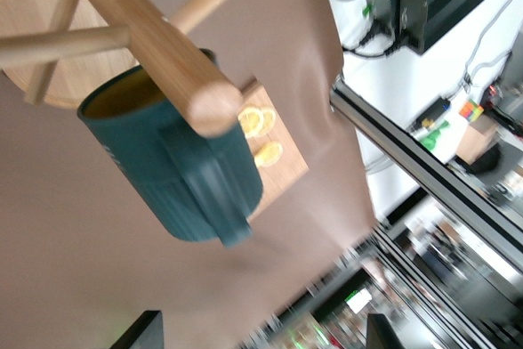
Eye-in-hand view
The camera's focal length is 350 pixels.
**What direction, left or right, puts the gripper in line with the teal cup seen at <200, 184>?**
Left, I think.

